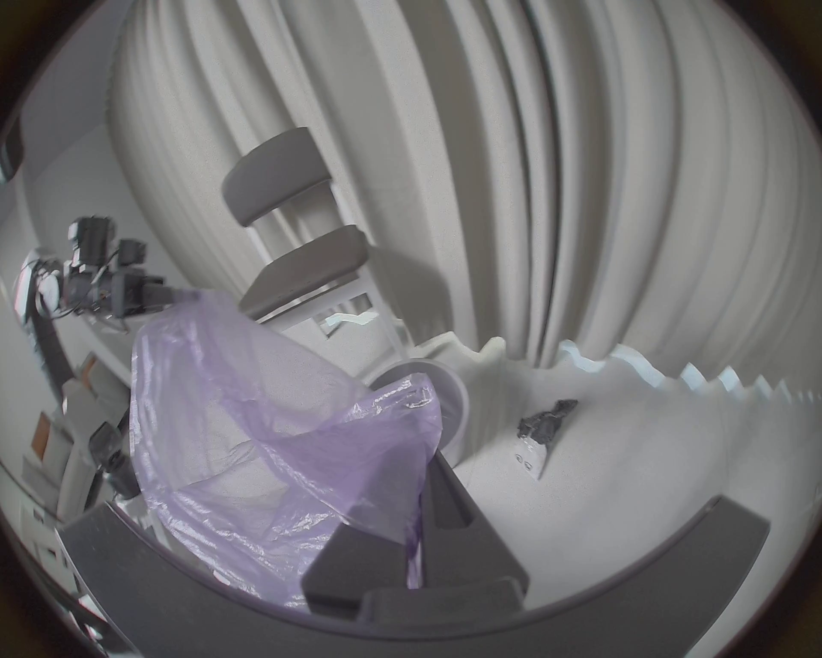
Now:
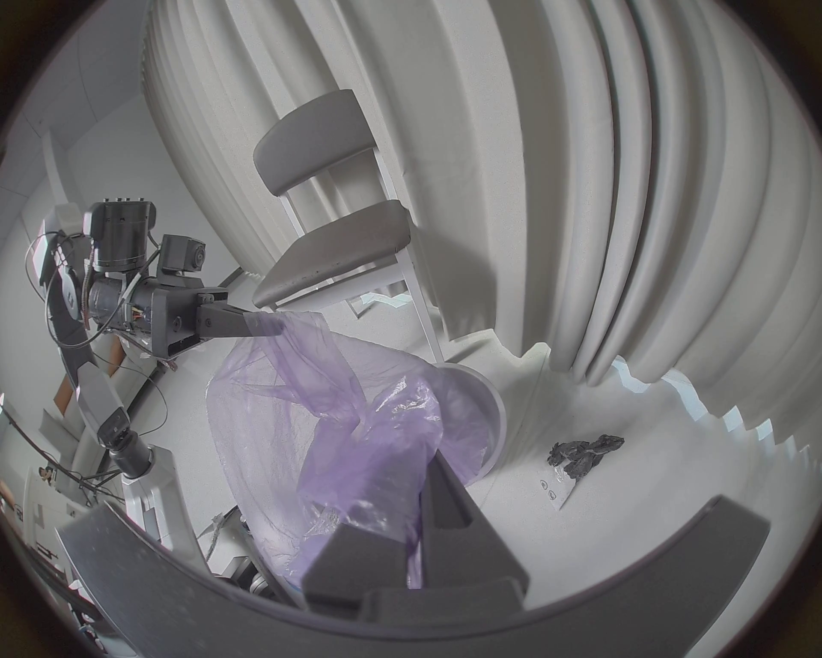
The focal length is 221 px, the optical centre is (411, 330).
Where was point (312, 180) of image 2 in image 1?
[276, 212]
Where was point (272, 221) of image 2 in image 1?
[239, 253]
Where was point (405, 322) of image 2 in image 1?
[372, 336]
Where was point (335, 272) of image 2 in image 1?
[301, 292]
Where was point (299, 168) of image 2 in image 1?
[263, 201]
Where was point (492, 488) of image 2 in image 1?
[473, 470]
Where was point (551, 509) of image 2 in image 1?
[531, 480]
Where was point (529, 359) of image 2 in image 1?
[488, 353]
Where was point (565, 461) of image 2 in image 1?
[531, 430]
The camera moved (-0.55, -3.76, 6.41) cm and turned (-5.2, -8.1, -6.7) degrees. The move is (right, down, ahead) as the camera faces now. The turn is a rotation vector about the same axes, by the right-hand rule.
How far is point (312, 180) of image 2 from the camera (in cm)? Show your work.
In image 1: (276, 212)
Lens distortion: too large to triangulate
Depth ~ 67.5 cm
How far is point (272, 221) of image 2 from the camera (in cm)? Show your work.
In image 1: (239, 253)
Lens distortion: too large to triangulate
Depth ~ 89.8 cm
